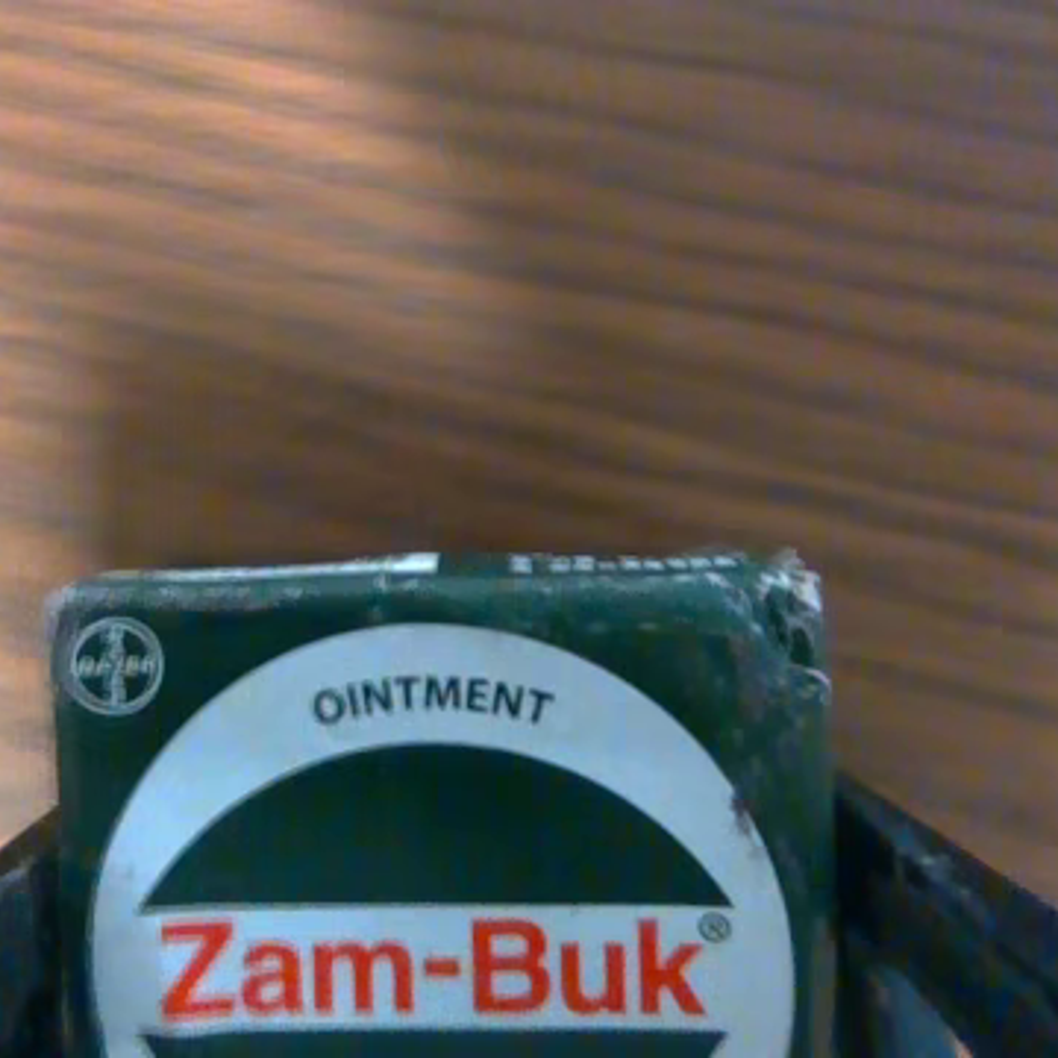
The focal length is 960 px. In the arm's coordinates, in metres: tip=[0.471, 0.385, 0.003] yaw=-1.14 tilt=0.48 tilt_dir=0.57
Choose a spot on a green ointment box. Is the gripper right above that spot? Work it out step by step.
Green ointment box: at (442, 733)
Where the gripper would land: (427, 874)
Gap right in the image ~ 0.003 m
Gap up in the image ~ 0.018 m
Image right, in the arm's axes = (cos(yaw), sin(yaw)) = (cos(-1.14), sin(-1.14)) = (0.418, -0.909)
Image up, in the arm's axes = (-sin(yaw), cos(yaw)) = (0.909, 0.418)
Move = gap right * image right + gap up * image up = 0.003 * (0.418, -0.909) + 0.018 * (0.909, 0.418) = (0.018, 0.005) m
New position = tip + move = (0.471, 0.385) + (0.018, 0.005) = (0.489, 0.390) m
Distance to move = sqrt(0.018**2 + 0.005**2) = 0.019 m
Lined up (within 0.02 m)? 0.019 < 0.02, so yes
